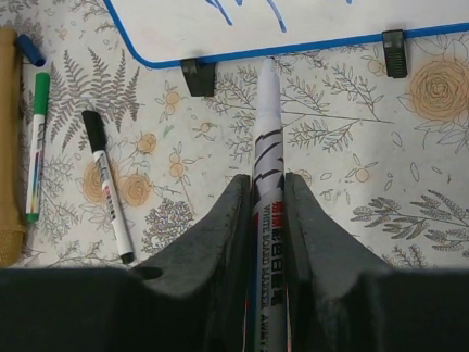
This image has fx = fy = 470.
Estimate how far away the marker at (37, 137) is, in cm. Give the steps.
Real size ≈ 14.2 cm
Opposite edges: (31, 222), (42, 72)
Size in pixels = √((42 - 31)² + (222 - 72)²) = 150 px
Distance = focal length · real size / size in pixels = 470 · 14.2 / 150 = 44.5 cm
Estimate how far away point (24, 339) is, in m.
0.031
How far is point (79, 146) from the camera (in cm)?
42.7
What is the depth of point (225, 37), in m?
0.345
